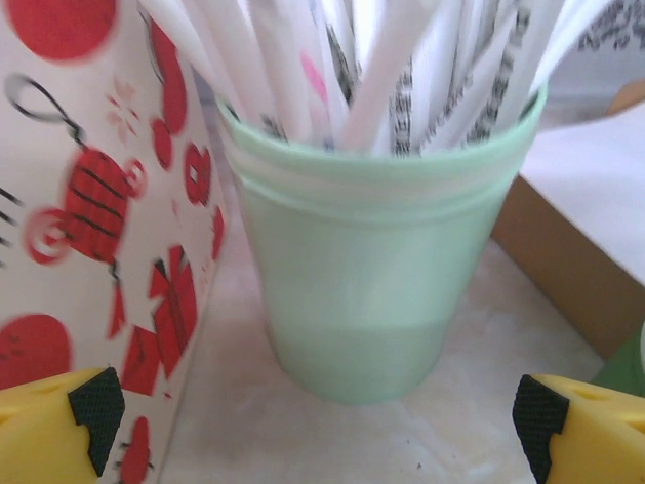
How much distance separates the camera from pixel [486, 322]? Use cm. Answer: 24.3cm
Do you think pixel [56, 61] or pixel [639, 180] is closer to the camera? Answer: pixel [56, 61]
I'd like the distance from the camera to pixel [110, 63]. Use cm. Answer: 13.7cm
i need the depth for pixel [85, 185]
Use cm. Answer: 12.6cm
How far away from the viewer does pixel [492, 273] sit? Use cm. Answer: 26.8cm
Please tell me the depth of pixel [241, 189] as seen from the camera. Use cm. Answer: 12.9cm
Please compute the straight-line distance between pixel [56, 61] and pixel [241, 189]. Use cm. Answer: 6.3cm
